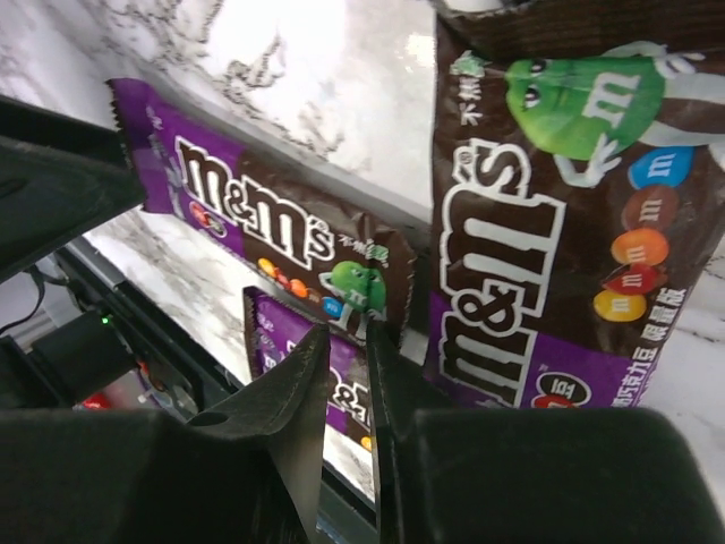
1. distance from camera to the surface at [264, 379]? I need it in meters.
I'd estimate 0.095 meters.
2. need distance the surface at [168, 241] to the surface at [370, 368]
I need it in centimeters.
Close to 18.5 centimeters.
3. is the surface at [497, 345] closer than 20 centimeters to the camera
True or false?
true
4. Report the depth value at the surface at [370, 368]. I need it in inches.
Roughly 4.1 inches from the viewpoint.
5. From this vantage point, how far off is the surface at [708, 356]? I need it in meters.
It's about 0.095 meters away.
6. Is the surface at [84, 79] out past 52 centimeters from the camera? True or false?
false
